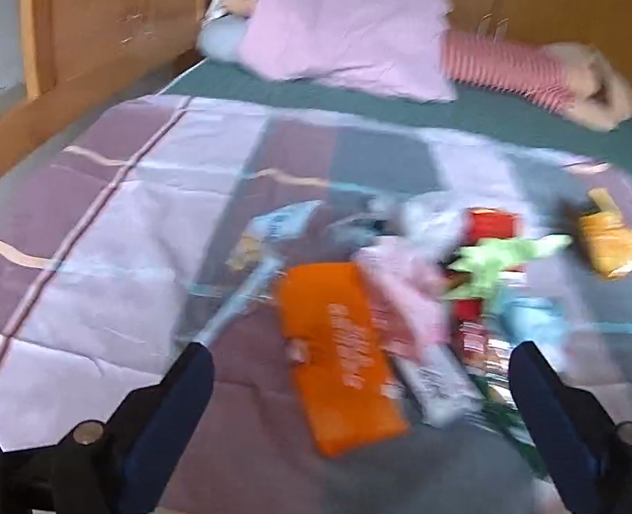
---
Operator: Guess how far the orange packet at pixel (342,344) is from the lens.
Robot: 29.4 centimeters.
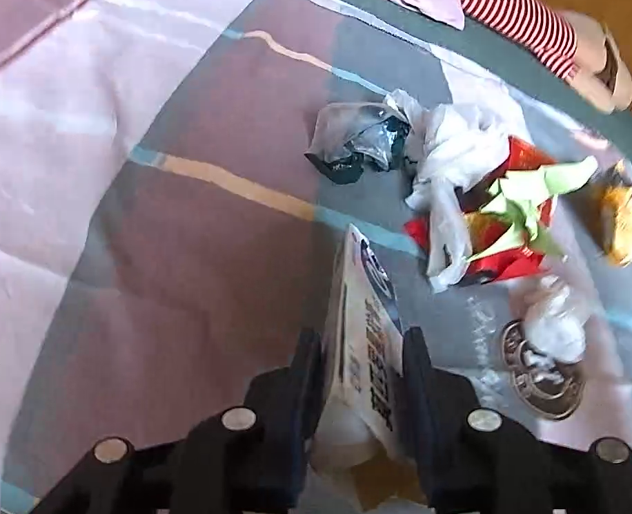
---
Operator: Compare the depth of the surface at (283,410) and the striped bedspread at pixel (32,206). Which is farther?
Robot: The striped bedspread at pixel (32,206).
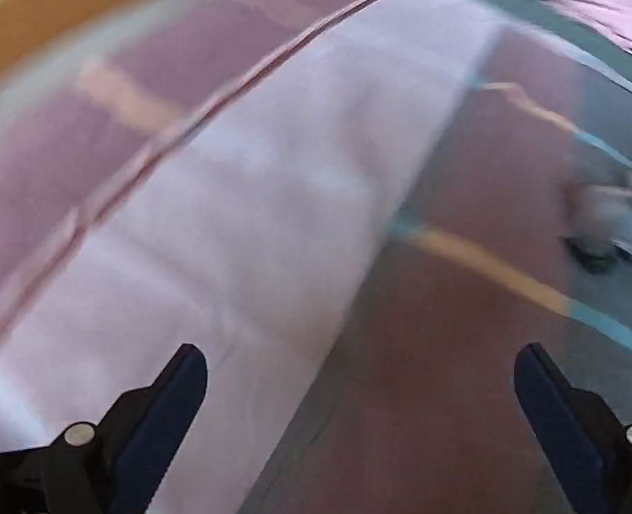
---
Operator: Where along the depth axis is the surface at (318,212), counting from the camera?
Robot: 23.9 centimeters.
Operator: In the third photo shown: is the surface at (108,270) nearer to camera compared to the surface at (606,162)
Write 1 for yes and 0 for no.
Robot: 1
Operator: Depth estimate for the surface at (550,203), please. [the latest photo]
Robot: 26.9 centimeters.
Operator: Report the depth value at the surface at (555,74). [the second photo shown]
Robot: 89.0 centimeters.
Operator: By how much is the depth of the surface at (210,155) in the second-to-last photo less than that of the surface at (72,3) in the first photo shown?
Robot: 19.6 centimeters.
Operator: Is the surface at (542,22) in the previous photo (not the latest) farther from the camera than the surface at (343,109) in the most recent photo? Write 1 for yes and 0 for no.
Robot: 1
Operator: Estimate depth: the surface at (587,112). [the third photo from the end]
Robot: 94.5 centimeters.
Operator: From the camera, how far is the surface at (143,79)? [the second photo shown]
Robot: 28.2 centimeters.
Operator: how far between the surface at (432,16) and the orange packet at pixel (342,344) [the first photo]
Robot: 97.0 centimeters.
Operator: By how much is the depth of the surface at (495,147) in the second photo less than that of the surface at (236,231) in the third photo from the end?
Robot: 16.2 centimeters.
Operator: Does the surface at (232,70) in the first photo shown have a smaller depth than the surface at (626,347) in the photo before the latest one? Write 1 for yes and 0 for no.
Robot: 0
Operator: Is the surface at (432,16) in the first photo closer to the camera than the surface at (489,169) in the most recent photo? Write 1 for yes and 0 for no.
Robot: 0
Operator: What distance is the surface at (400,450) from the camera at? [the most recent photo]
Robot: 17.0 centimeters.
